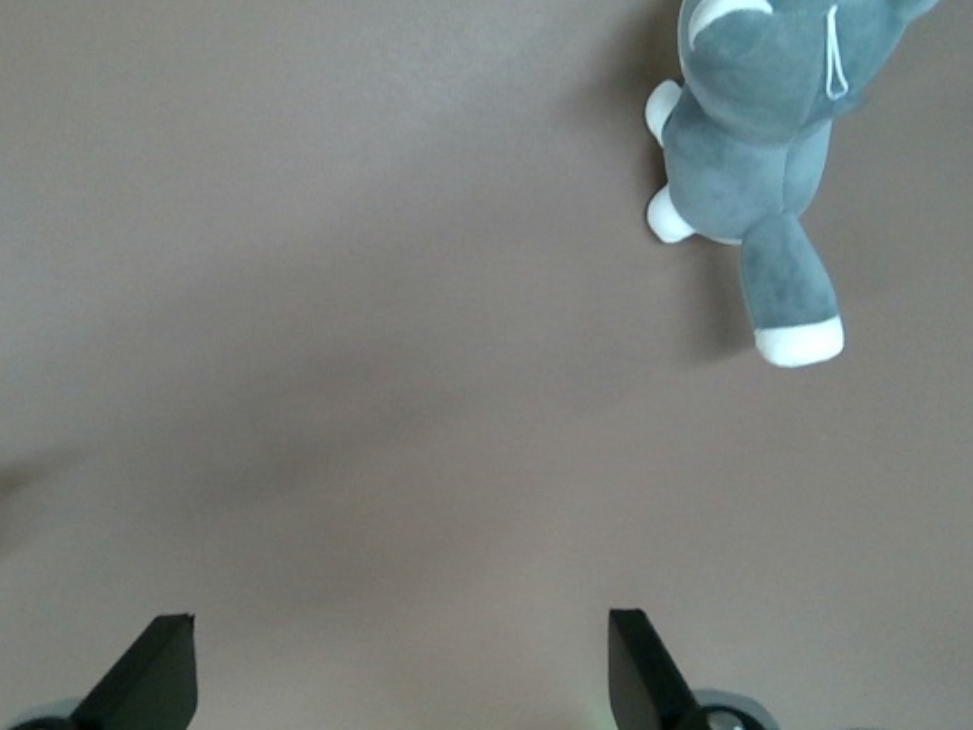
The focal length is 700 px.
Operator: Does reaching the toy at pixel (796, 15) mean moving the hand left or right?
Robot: right
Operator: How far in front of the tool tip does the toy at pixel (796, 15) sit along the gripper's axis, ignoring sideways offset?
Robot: roughly 20.8 cm
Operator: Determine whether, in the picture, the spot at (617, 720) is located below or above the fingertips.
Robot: below
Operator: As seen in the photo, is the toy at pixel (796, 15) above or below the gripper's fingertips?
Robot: above
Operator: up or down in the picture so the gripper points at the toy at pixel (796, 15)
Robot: up
